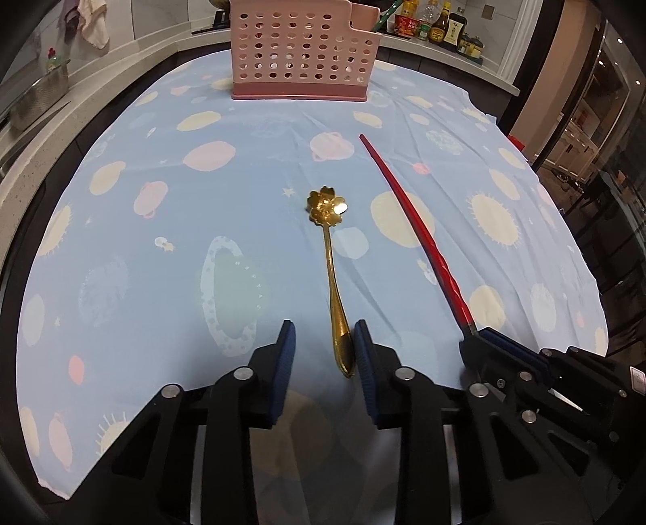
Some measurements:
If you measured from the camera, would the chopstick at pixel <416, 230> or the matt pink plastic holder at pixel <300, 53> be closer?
The chopstick.
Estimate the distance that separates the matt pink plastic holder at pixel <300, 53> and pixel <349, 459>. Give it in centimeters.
Around 37.0 cm.
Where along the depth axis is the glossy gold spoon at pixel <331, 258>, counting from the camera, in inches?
Around 6.0 in.
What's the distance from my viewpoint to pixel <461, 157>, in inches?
Around 9.6 in.
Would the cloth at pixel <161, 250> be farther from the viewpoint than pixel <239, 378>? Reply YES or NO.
YES.
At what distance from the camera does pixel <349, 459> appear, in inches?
Around 3.7 in.
